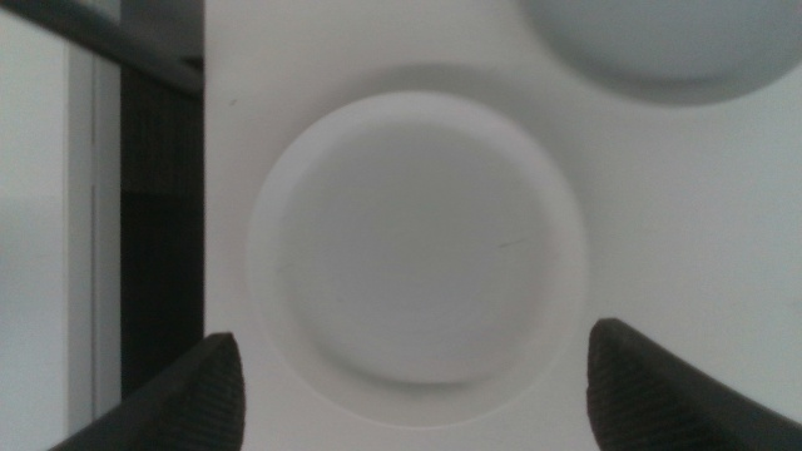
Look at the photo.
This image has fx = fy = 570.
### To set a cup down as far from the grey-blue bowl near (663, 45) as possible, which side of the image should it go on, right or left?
left

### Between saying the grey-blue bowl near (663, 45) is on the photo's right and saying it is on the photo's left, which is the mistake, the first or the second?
the second

